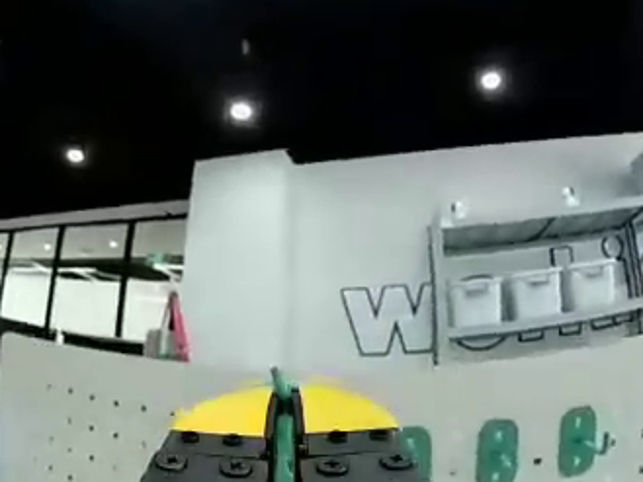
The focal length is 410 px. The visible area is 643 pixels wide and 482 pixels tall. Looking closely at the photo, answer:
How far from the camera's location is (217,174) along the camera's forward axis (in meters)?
2.945

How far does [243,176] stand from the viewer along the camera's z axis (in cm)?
289.9

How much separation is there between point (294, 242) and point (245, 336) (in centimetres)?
75.5

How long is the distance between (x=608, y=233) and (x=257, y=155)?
2.628 m

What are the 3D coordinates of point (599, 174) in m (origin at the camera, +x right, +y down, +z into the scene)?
(2.068, -0.423, 2.534)

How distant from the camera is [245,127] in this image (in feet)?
10.260

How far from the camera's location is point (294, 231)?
2937mm

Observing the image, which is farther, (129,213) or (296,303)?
(129,213)

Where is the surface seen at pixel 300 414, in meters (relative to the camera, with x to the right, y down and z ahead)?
(-0.005, 0.044, 0.098)

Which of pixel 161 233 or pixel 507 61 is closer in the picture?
pixel 507 61

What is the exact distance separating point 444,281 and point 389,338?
774 millimetres

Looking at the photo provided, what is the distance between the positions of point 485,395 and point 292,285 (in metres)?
2.630

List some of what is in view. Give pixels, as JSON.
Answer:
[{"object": "green hook", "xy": [282, 420]}]

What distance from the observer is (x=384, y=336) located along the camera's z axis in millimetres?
2591

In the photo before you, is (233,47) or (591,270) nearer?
(591,270)

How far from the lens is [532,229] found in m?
2.223

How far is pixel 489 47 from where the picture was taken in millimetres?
2354

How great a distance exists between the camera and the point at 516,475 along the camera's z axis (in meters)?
0.196
